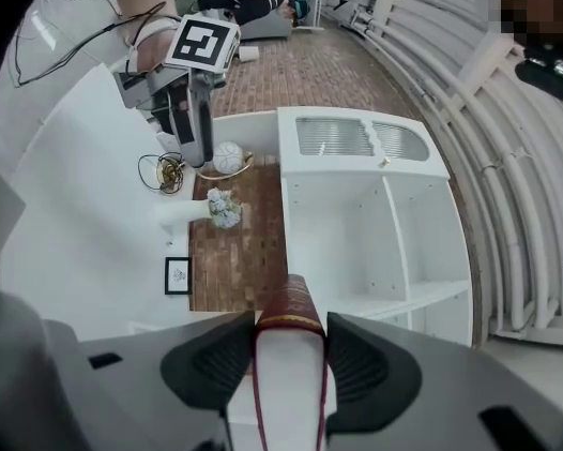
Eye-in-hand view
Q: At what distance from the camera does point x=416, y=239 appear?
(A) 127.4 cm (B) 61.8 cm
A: B
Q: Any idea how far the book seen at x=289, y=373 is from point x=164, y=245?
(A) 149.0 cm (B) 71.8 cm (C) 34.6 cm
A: B
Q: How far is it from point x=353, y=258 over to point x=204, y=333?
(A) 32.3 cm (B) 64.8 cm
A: B
